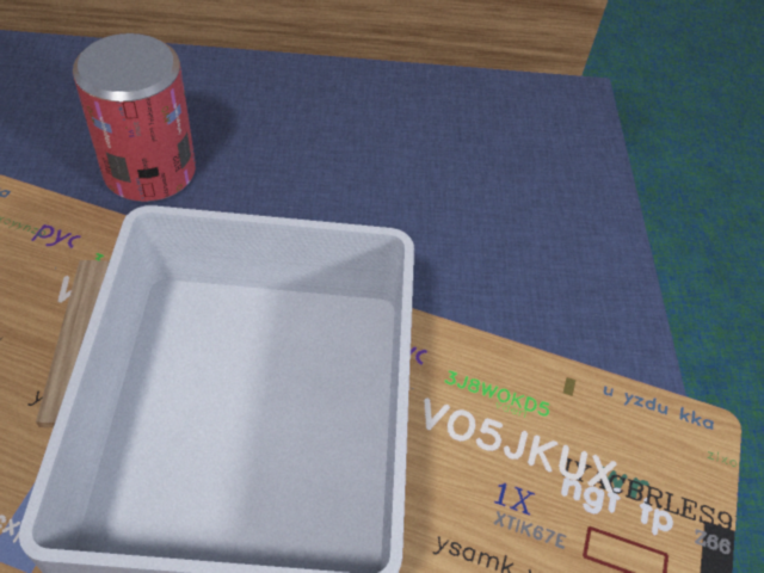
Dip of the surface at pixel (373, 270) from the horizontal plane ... 90 deg
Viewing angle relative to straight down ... 37 deg
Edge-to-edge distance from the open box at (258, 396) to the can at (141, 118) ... 8 cm
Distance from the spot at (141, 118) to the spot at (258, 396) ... 21 cm
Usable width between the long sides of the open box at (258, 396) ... 18 cm
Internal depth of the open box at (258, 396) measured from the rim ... 7 cm
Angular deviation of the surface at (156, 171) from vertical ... 0 deg
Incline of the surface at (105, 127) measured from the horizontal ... 90 deg
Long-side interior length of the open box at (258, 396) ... 22 cm
